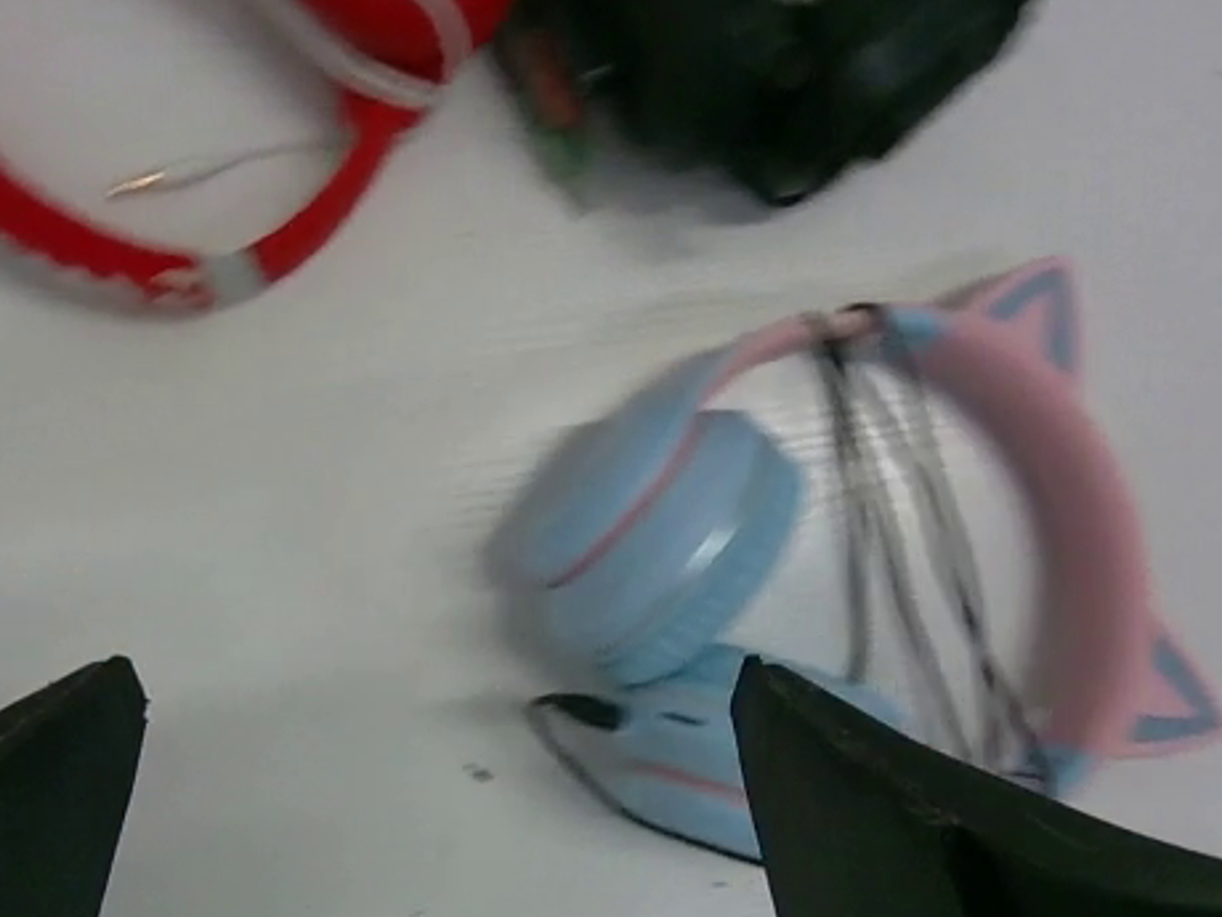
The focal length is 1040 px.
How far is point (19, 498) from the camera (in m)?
0.323
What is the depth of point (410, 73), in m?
0.312
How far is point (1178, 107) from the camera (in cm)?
37.8
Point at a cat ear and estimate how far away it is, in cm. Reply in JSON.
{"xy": [1032, 299], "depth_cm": 36.5}
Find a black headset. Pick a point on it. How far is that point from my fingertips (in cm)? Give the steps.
Where the fingertips would meet: pixel (435, 684), depth ≈ 14.9 cm
Black headset: pixel (771, 54), depth ≈ 28.8 cm
Ahead = object depth - fingertip depth = 28.8 - 14.9 = 13.9 cm
Right of the fingertips ≈ 8.7 cm
Down from the fingertips ≈ -15.8 cm
Straight-line distance = √(ahead² + right² + down²) = √(13.9² + 8.7² + (-15.8)²) = 22.8 cm
